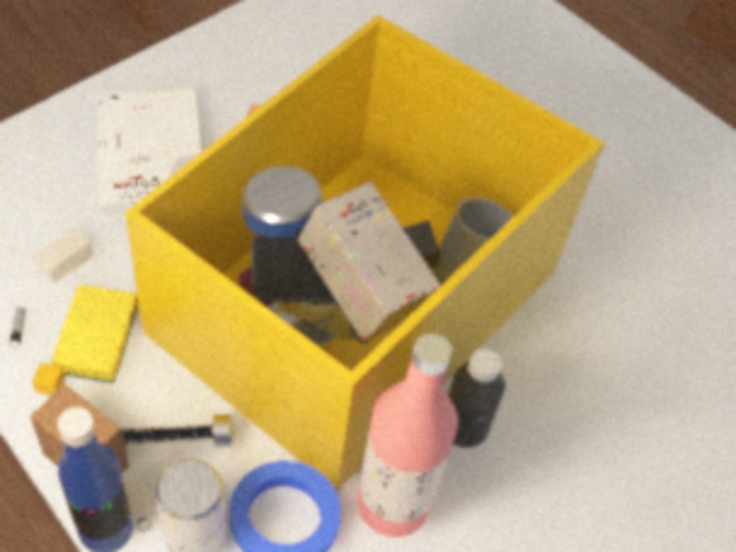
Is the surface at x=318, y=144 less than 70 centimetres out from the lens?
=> no
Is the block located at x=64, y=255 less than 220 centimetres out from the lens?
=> yes
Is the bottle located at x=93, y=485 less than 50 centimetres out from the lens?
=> no
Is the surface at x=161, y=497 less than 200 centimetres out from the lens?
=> yes
